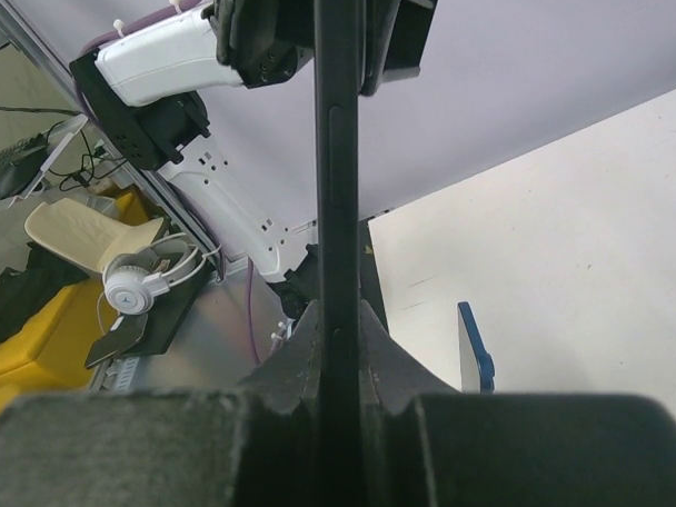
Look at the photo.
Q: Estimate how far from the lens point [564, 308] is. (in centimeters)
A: 51.0 centimeters
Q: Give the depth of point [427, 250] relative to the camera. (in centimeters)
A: 69.4 centimeters
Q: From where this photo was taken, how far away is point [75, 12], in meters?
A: 0.644 meters
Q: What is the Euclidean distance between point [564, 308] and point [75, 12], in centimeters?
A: 79.2 centimeters
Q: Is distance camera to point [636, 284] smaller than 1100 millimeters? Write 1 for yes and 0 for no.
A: 1
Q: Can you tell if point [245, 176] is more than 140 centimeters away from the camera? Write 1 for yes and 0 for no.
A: 0
